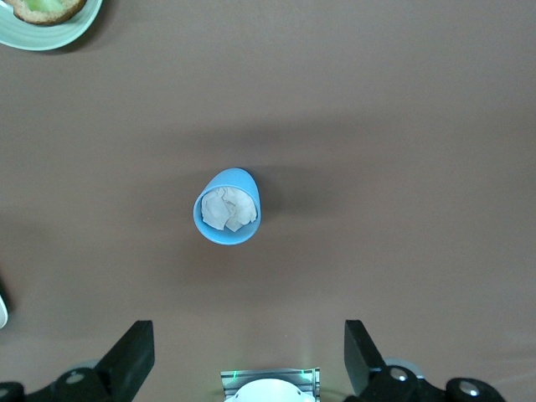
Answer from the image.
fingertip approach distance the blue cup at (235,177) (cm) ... 24.5
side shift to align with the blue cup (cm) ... left: 3.3
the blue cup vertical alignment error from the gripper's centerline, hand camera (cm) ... up: 7.4
